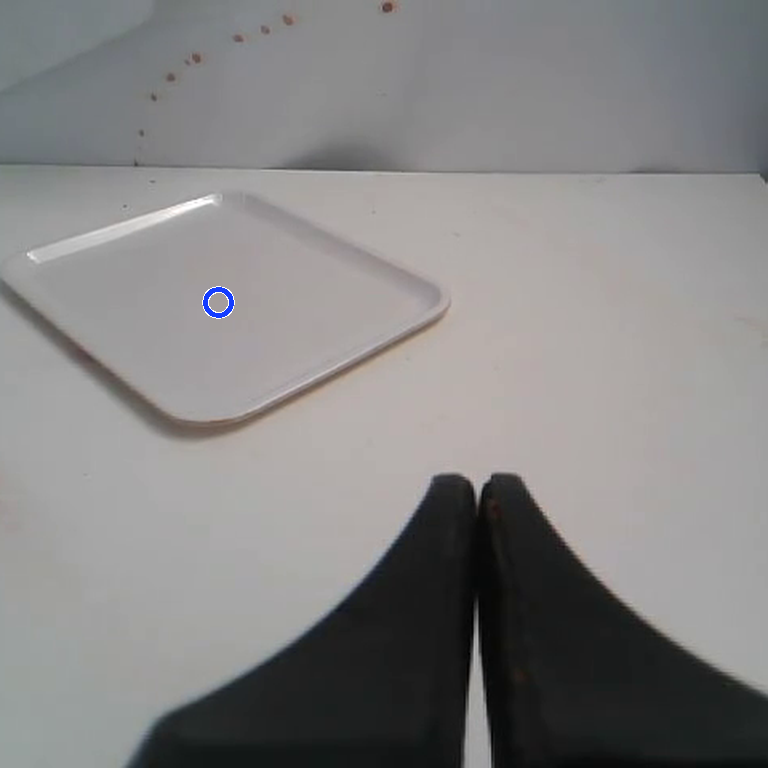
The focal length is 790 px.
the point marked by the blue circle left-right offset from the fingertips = Left by 15.8 centimeters
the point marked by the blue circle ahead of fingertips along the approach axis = 39.7 centimeters
